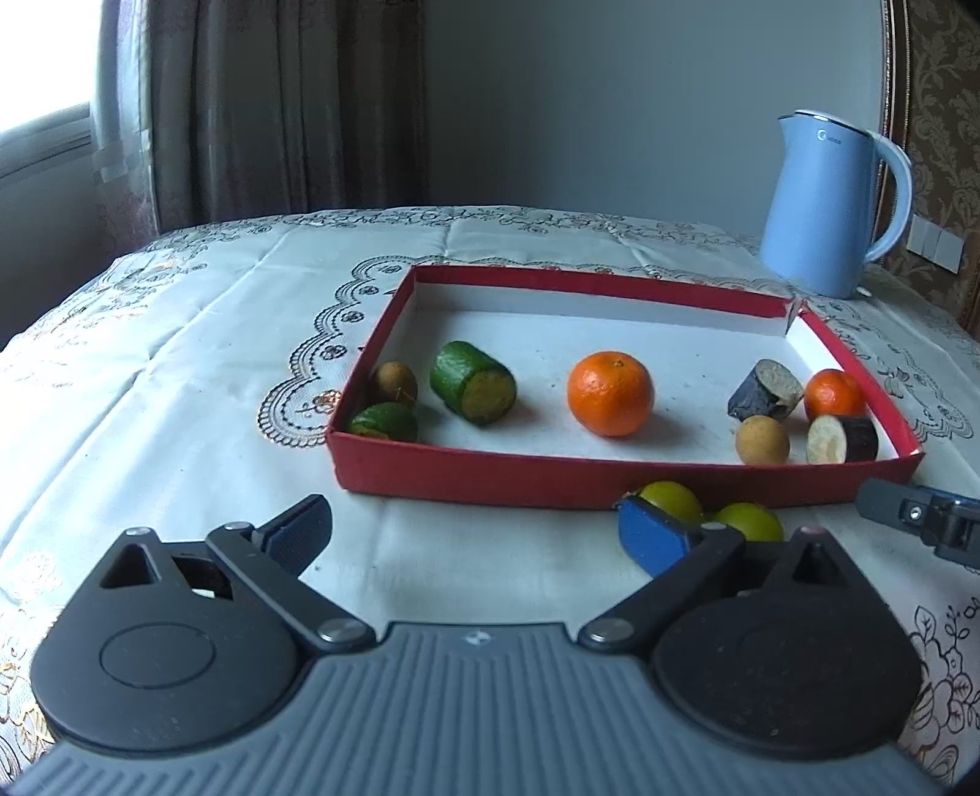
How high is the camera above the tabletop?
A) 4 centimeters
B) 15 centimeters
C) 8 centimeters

B

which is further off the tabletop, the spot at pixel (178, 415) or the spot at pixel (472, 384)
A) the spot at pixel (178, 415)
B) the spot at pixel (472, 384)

B

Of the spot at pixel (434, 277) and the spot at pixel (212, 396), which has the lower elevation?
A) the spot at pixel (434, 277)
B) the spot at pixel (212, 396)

B

